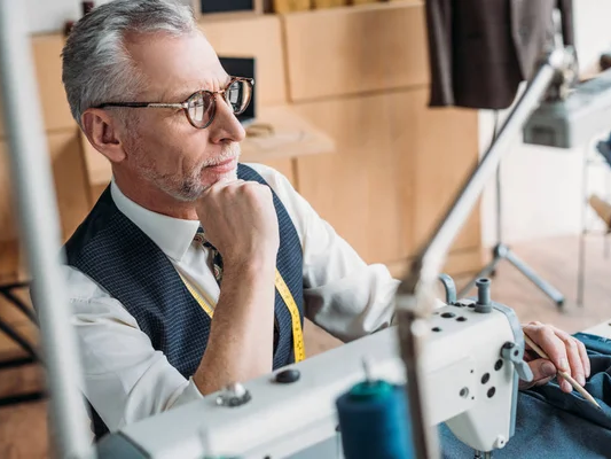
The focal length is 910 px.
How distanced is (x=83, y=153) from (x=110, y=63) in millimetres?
1994

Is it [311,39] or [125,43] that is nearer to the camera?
[125,43]

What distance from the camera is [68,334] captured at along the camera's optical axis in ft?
1.85

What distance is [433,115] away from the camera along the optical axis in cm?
384

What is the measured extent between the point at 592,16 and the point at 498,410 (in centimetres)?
348

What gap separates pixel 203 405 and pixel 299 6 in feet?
9.18

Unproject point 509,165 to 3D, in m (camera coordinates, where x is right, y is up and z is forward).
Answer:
(0.97, 0.30, 4.29)

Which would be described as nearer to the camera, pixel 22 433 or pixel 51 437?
pixel 51 437

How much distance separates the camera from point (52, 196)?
54cm

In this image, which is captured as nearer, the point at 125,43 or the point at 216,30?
the point at 125,43

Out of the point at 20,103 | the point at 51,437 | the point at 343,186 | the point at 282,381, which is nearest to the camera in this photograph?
the point at 20,103

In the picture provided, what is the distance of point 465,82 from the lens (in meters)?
3.40

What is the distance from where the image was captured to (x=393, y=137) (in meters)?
3.82

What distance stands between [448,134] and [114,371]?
109 inches

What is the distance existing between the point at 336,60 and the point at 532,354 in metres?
2.43

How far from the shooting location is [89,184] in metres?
3.48

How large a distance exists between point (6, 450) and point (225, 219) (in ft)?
6.37

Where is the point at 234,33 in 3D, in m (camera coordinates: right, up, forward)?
(-0.27, 0.75, 3.49)

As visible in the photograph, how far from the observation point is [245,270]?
4.46 ft

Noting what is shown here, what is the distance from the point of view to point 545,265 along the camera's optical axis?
409cm

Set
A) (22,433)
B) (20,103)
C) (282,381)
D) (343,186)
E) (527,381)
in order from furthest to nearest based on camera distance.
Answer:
(343,186) > (22,433) > (527,381) > (282,381) > (20,103)

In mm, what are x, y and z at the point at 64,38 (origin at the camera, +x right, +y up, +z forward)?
(-896, 711, 3375)

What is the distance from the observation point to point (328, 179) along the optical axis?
3757 millimetres
